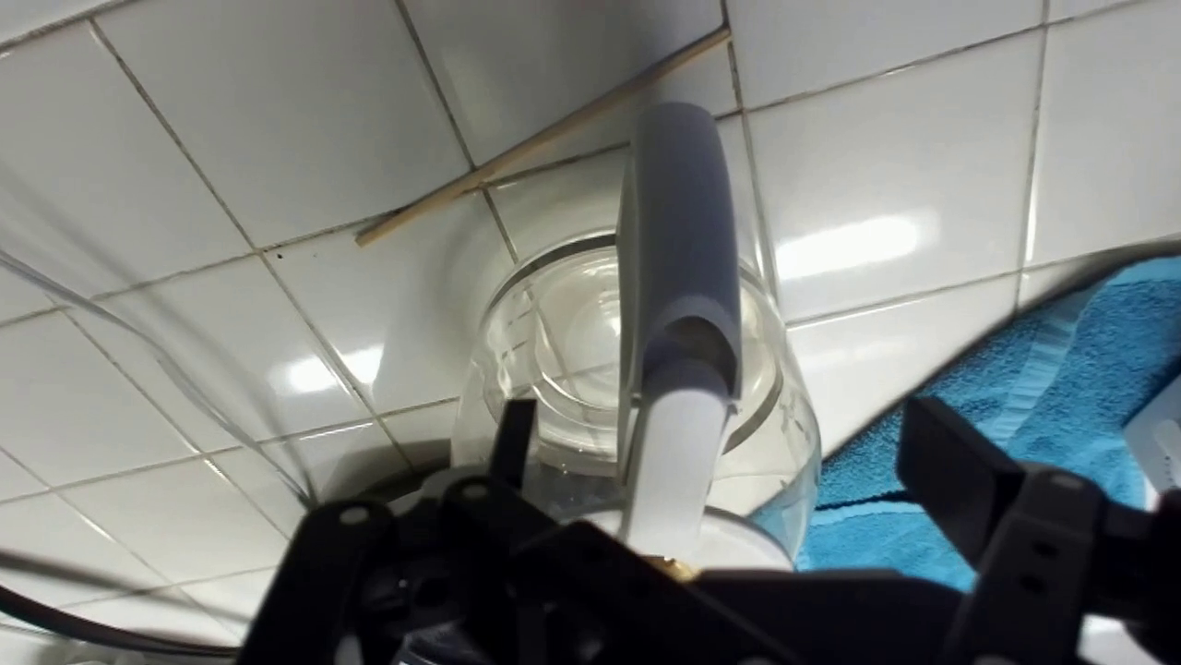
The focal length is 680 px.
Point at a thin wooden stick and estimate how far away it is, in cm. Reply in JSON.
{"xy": [436, 199], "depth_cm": 29.2}
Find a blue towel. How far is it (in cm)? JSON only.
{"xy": [1059, 377], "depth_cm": 33.9}
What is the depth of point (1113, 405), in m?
0.34
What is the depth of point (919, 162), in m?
0.28
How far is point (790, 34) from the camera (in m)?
0.25
